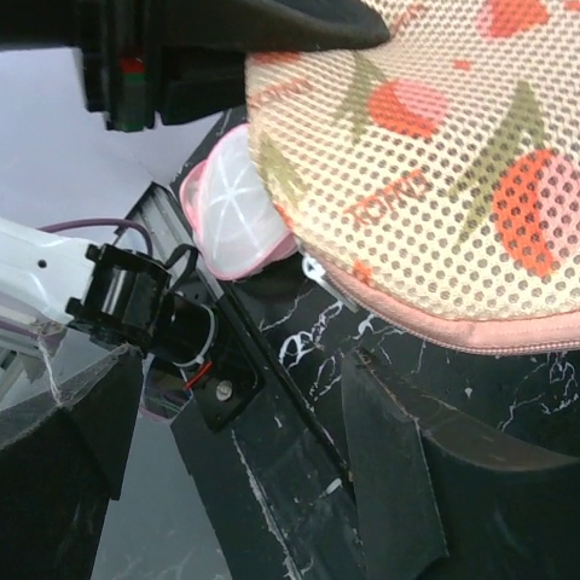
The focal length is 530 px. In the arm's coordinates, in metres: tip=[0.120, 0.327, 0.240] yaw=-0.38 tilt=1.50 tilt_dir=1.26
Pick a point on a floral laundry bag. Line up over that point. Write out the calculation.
Floral laundry bag: pixel (515, 162)
Where the gripper would land: (523, 494)
Gap right in the image ≈ 0.084 m
Gap up in the image ≈ 0.025 m
Image right, in the arm's axes = (cos(yaw), sin(yaw)) = (cos(-0.38), sin(-0.38)) = (0.929, -0.371)
Image up, in the arm's axes = (-sin(yaw), cos(yaw)) = (0.371, 0.929)
Move = gap right · image right + gap up · image up = 0.084 · (0.929, -0.371) + 0.025 · (0.371, 0.929) = (0.087, -0.008) m
Goal = tip + move = (0.120, 0.327) + (0.087, -0.008) = (0.207, 0.319) m
Length of the move = √(0.087² + (-0.008)²) = 0.087 m
Already lined up (within 0.02 m)? 0.087 ≥ 0.02, so no
